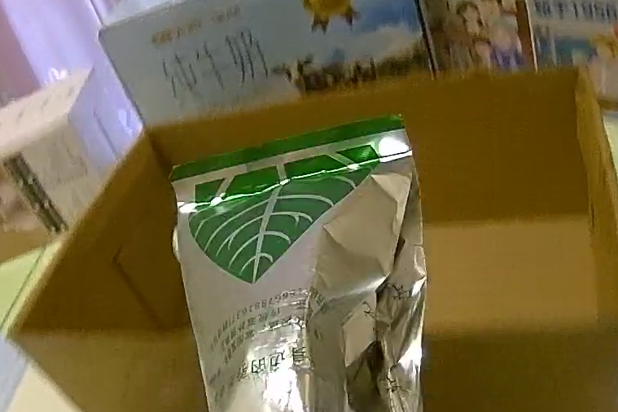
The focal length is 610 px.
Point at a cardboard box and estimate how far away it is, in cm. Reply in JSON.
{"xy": [320, 10], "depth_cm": 48.2}
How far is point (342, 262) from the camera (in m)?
0.140
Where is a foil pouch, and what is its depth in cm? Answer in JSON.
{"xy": [302, 263], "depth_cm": 13.8}
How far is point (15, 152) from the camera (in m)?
0.552
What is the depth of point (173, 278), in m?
0.485
